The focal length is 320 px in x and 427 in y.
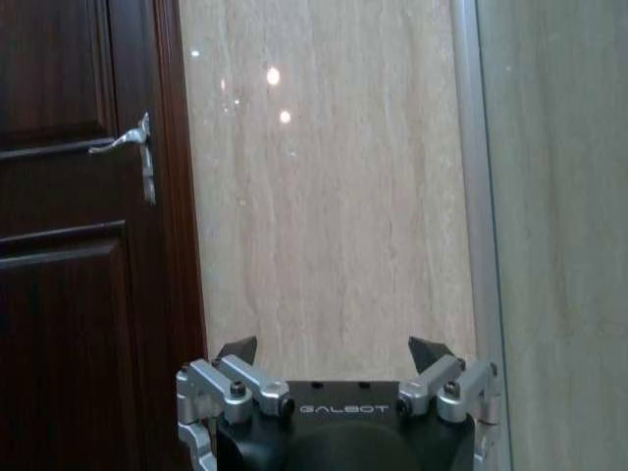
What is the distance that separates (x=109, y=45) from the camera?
691mm

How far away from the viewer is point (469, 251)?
613mm

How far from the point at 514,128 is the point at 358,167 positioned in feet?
0.97

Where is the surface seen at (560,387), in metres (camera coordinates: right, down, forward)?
(0.467, 0.217, 0.606)

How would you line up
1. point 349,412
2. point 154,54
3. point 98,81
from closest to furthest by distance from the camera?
1. point 349,412
2. point 154,54
3. point 98,81

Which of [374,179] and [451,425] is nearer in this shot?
[451,425]

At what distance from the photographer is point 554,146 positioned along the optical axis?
60.6 cm

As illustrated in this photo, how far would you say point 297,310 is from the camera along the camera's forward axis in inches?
23.64

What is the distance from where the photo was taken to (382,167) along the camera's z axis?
23.98 inches

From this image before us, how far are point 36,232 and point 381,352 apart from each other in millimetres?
768

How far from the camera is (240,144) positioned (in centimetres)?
60.0

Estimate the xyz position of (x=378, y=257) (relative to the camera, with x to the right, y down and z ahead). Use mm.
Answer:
(113, 28, 607)

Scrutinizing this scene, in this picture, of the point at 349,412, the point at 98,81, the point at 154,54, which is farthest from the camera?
the point at 98,81

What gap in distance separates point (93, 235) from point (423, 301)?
2.338 ft

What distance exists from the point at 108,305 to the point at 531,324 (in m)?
0.88

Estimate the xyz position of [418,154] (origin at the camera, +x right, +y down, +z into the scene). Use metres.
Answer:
(0.192, -0.122, 0.612)

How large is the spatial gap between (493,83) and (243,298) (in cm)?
55.1

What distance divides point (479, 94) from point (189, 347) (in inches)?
25.11

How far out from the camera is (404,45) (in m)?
0.61

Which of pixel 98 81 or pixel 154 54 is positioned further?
pixel 98 81

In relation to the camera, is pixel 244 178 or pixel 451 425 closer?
pixel 451 425

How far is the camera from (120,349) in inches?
27.20

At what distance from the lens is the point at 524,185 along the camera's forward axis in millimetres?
591
